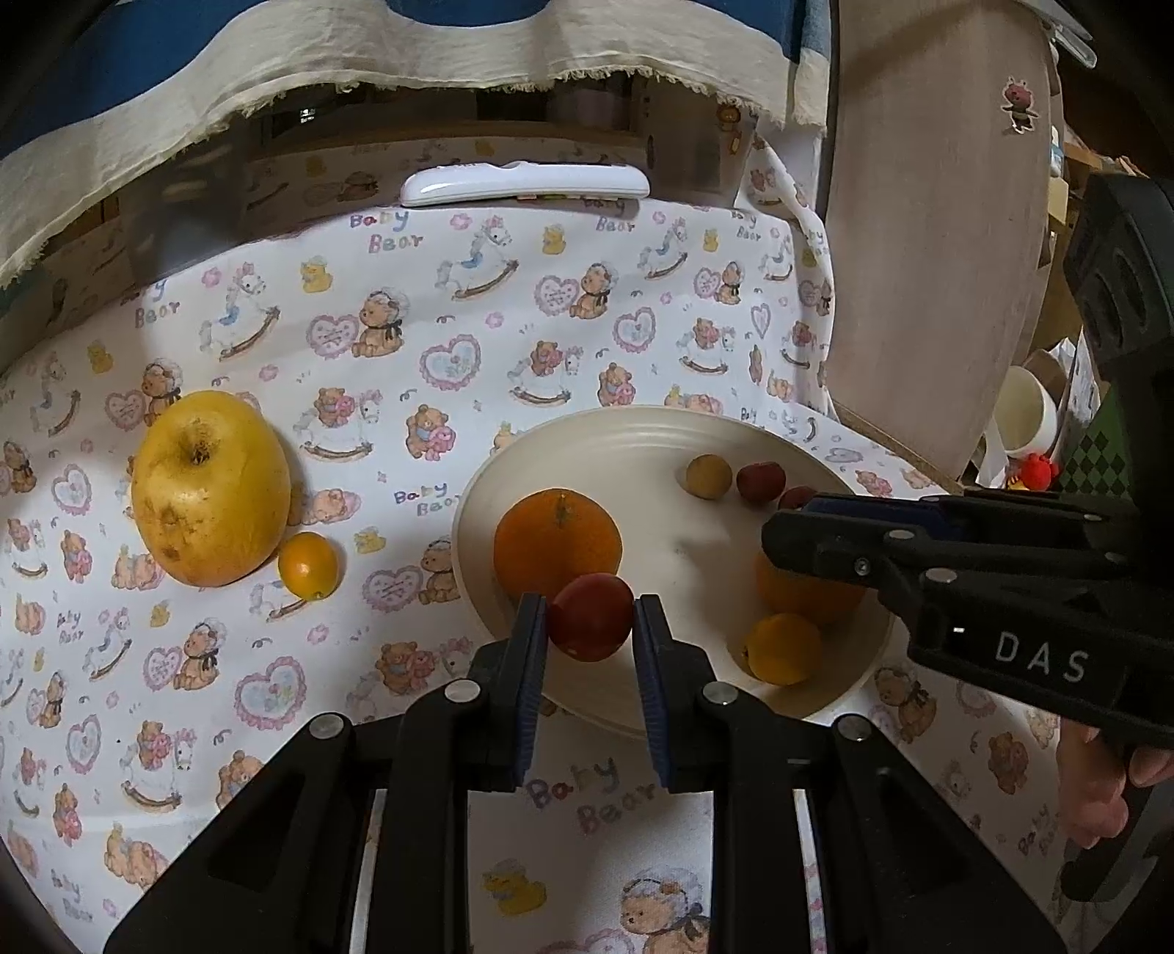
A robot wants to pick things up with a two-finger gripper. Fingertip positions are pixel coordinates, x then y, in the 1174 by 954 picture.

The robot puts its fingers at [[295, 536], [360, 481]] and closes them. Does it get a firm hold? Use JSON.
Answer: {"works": false, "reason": "misses"}

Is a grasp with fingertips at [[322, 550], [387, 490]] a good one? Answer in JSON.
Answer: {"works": false, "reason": "finger_hits_object"}

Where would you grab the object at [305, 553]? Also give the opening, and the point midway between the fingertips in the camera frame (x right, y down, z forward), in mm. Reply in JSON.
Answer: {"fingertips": [[277, 615], [353, 546]], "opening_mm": 51, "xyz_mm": [-122, 41, 176]}

